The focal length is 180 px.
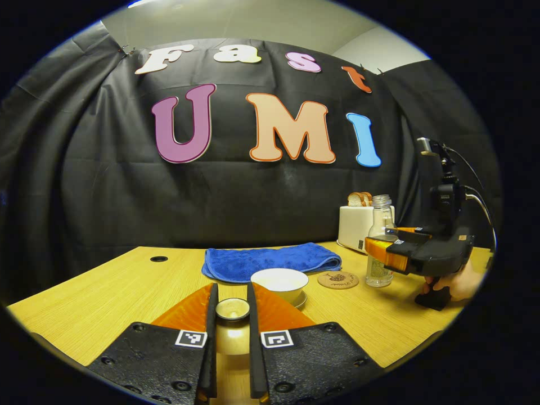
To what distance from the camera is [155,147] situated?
0.517m

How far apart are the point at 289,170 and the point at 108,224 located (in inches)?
27.48

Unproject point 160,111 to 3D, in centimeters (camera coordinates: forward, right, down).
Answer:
(50.6, -39.2, -40.3)

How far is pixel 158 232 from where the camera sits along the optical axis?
0.531 m

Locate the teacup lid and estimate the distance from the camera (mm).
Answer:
[232,309], 104 mm

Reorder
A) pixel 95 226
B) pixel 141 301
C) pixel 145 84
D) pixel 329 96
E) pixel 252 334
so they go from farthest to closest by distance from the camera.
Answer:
pixel 329 96 > pixel 145 84 > pixel 95 226 > pixel 141 301 > pixel 252 334

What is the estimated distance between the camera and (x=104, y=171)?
0.434 metres

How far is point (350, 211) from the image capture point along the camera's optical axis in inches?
22.69

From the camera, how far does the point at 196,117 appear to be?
1.573 ft

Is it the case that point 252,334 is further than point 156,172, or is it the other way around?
point 156,172

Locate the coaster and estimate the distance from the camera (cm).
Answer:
(337,280), 32.0 cm

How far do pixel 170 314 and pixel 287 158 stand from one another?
607mm

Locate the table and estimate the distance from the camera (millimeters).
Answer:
(111, 292), 183 millimeters

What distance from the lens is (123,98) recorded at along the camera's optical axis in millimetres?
444

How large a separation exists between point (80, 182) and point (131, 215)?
0.848ft

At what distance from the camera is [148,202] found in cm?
51.6

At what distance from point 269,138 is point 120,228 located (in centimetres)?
65.8

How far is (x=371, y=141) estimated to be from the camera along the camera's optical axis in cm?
71.0

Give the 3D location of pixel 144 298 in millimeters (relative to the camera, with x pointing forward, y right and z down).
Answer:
(203, -197, 186)
